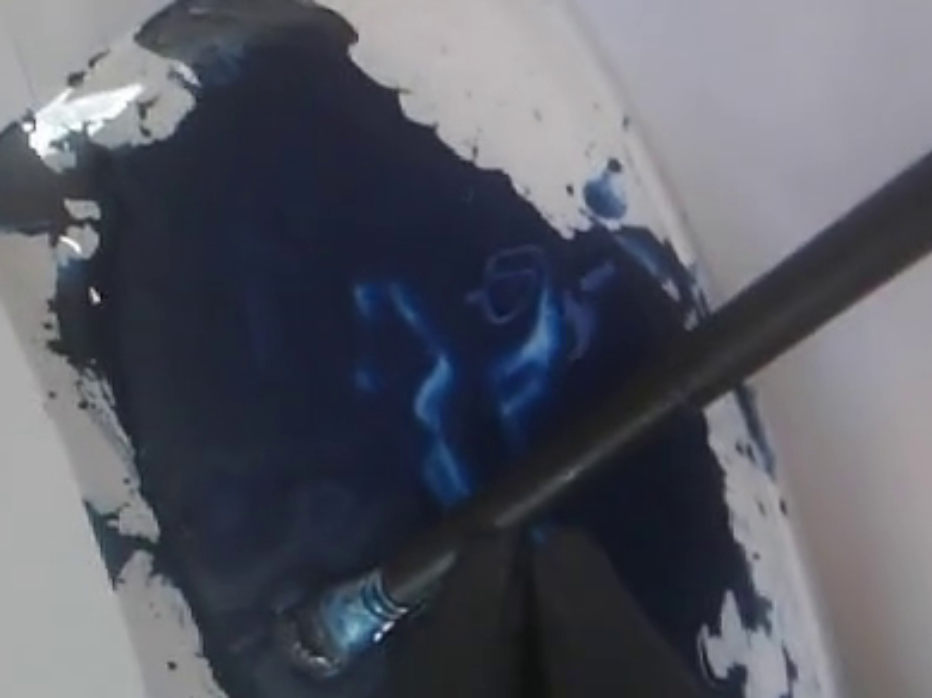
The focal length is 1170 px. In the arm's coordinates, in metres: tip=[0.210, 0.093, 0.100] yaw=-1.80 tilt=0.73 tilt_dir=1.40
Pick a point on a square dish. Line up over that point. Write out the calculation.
Square dish: at (462, 1)
Spot straight below the gripper: (907, 363)
Gap right in the image ≈ -0.088 m
Gap up in the image ≈ 0.045 m
Image right, in the arm's axes = (cos(yaw), sin(yaw)) = (cos(-1.80), sin(-1.80)) = (-0.227, -0.974)
Image up, in the arm's axes = (-sin(yaw), cos(yaw)) = (0.974, -0.227)
Move = gap right × image right + gap up × image up = -0.088 × (-0.227, -0.974) + 0.045 × (0.974, -0.227) = (0.064, 0.075) m
Goal = tip + move = (0.210, 0.093) + (0.064, 0.075) = (0.274, 0.168) m
Length of the move = √(0.064² + 0.075²) = 0.099 m
Lined up before the move (within 0.02 m)? 0.099 ≥ 0.02, so no
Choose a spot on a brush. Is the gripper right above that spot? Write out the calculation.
Brush: at (820, 276)
Spot straight below the gripper: (907, 363)
Gap right in the image ≈ -0.010 m
Gap up in the image ≈ 0.015 m
Image right, in the arm's axes = (cos(yaw), sin(yaw)) = (cos(-1.80), sin(-1.80)) = (-0.227, -0.974)
Image up, in the arm's axes = (-sin(yaw), cos(yaw)) = (0.974, -0.227)
Move = gap right × image right + gap up × image up = -0.010 × (-0.227, -0.974) + 0.015 × (0.974, -0.227) = (0.017, 0.006) m
Goal = tip + move = (0.210, 0.093) + (0.017, 0.006) = (0.227, 0.099) m
Length of the move = √(0.017² + 0.006²) = 0.018 m
Lined up (within 0.02 m)? 0.018 < 0.02, so yes
